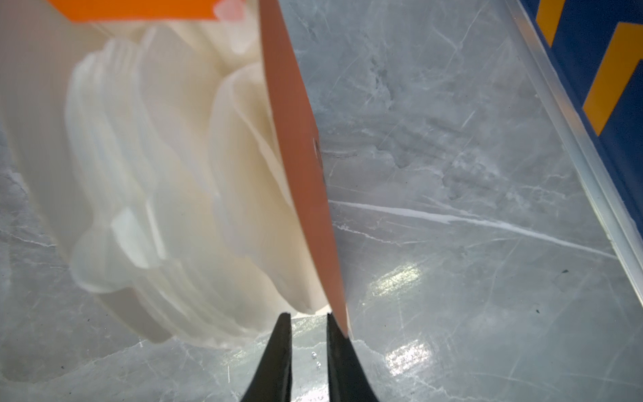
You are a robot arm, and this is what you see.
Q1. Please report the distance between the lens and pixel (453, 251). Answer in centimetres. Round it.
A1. Estimated at 16 cm.

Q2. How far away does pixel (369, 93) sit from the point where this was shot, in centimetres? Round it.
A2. Depth: 17 cm.

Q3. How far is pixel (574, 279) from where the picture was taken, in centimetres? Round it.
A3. Its depth is about 16 cm.

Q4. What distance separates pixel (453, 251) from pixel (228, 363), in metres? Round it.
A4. About 0.18 m.

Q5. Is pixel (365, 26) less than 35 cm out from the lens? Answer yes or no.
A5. yes

